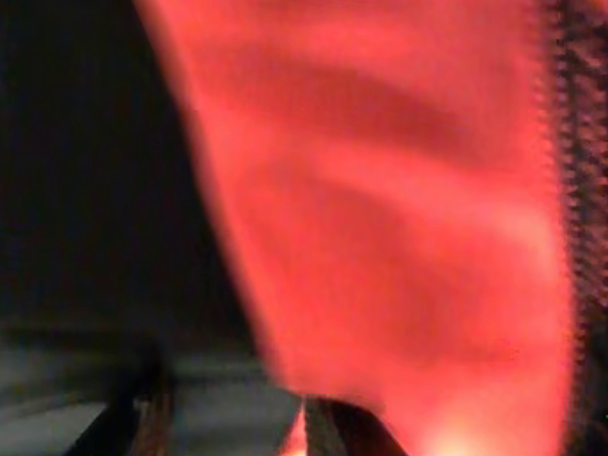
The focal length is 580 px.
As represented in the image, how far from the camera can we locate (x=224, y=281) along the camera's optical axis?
108mm

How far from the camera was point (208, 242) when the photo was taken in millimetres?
105

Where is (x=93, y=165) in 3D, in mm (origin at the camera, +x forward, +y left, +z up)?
(93, 35, 10)

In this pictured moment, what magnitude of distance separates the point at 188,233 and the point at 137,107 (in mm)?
24

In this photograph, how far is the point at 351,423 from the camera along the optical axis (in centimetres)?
7.9

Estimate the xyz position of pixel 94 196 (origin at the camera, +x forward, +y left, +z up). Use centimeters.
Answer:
(9.5, 3.6, 0.5)

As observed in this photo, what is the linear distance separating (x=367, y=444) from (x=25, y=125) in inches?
2.69

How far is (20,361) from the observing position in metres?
0.100

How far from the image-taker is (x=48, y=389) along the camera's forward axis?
0.336 ft

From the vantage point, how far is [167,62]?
94mm

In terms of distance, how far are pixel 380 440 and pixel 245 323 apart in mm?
43

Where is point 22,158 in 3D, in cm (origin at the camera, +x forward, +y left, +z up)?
(8.8, 4.5, 1.1)

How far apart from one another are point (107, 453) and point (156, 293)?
3.9 centimetres

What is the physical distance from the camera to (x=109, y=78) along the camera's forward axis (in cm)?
9.0

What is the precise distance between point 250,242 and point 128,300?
2.5 cm

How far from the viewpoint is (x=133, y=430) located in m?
0.074

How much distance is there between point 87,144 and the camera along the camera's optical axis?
0.091 meters

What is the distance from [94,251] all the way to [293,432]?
0.055 m
